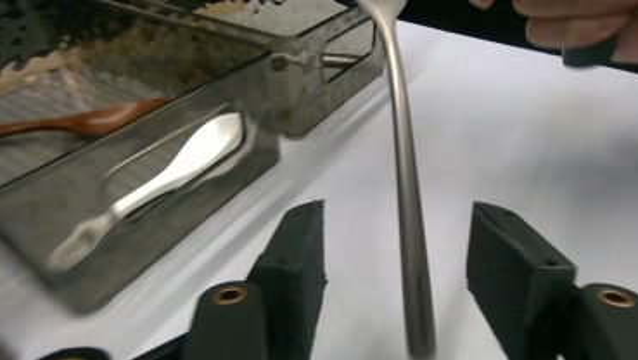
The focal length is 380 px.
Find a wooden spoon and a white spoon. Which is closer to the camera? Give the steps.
Wooden spoon: at (94, 123), depth ≈ 25.7 cm
White spoon: at (215, 139), depth ≈ 20.0 cm
Comparison: 20.0 < 25.7
Answer: white spoon
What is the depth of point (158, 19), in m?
0.25
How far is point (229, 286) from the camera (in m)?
0.07
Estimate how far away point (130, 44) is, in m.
0.28
